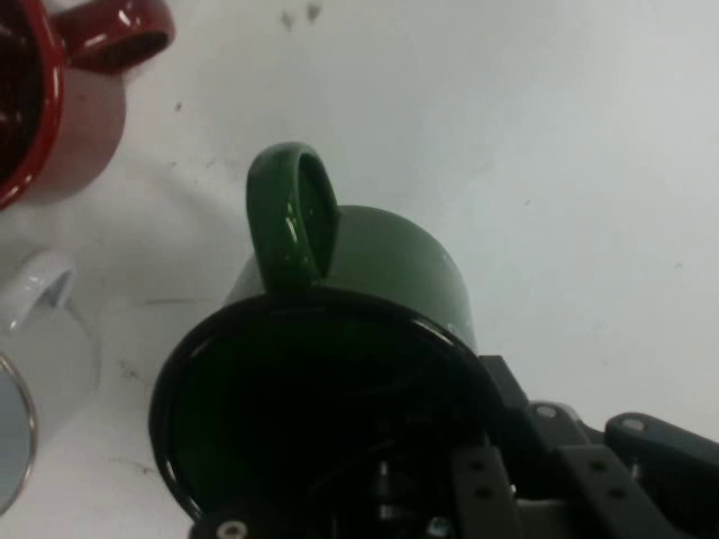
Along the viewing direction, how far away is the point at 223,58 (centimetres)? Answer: 29.1cm
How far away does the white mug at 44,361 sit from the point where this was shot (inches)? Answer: 10.5in
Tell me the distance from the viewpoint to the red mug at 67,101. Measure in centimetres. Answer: 22.4cm
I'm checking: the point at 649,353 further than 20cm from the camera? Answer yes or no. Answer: yes
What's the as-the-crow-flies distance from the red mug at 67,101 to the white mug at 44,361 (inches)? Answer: 4.1in
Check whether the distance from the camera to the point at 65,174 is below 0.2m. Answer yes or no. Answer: no
